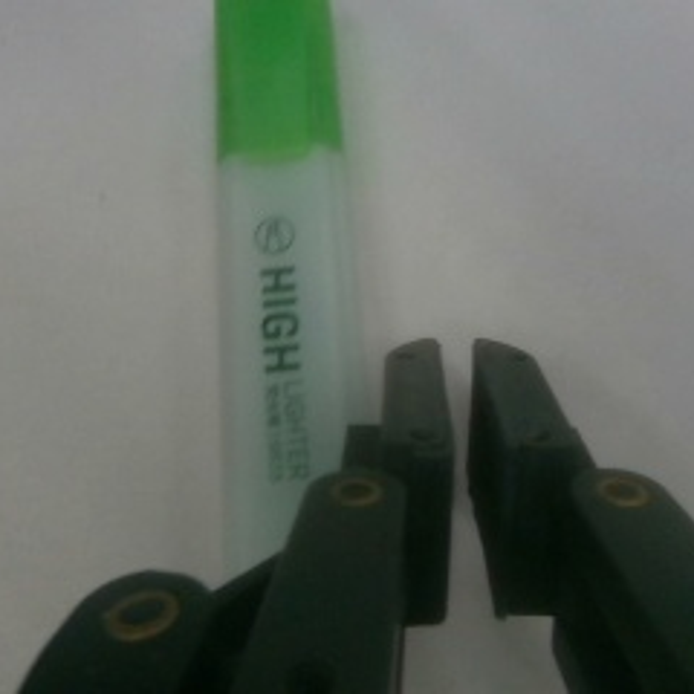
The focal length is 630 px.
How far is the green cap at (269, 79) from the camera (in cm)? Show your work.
Real size ≈ 2.3 cm
Opposite edges: (218, 79), (333, 79)
Apparent size = 333 − 218 = 115 px
Distance from the camera = focal length × real size ÷ apparent size = 630 × 2.3 ÷ 115 = 12.6 cm
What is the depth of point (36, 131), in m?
0.131
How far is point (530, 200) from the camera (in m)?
0.126
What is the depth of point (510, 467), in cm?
7.5
